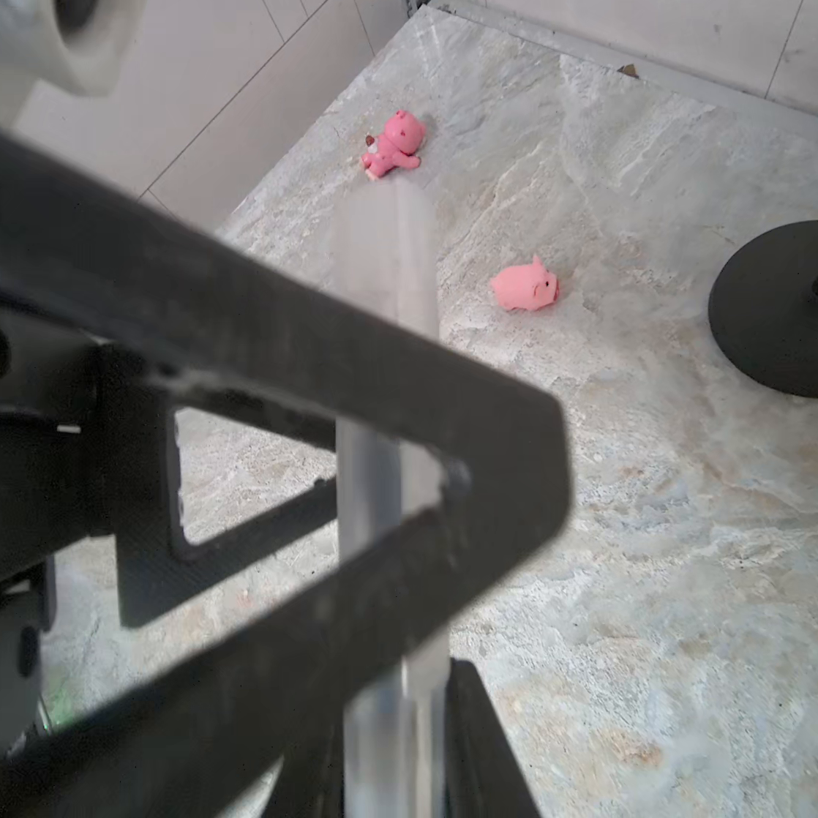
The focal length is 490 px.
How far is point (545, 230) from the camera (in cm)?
41.5
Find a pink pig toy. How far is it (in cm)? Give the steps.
Pixel: (402, 136)
Edges: (366, 173), (423, 126)
Apparent span = sqrt((423 - 366)**2 + (173 - 126)**2) = 74 px
Real span ~ 6.8 cm
Distance from the camera = focal length * real span / apparent span = 490 * 6.8 / 74 = 45.0 cm
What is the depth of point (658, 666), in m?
0.28
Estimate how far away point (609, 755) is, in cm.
27.8
